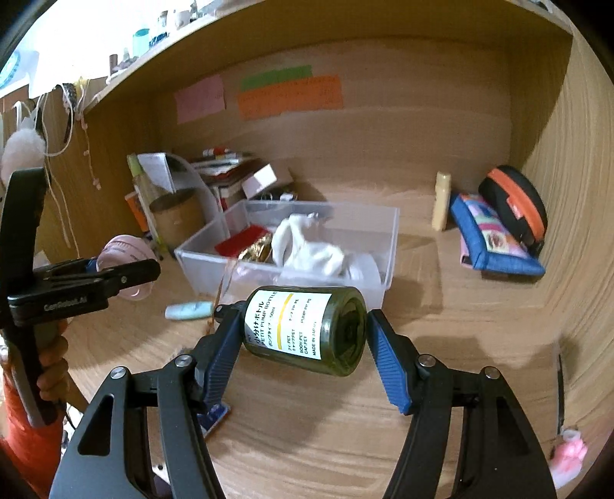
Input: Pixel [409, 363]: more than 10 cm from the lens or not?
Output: no
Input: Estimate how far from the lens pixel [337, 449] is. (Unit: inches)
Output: approx. 5.4 in
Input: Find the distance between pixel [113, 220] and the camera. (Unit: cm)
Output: approx. 39.1 cm
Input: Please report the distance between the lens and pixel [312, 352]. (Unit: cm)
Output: approx. 8.7 cm
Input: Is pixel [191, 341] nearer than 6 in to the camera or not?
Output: no
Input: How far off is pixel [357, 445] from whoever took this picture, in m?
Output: approx. 0.137 m
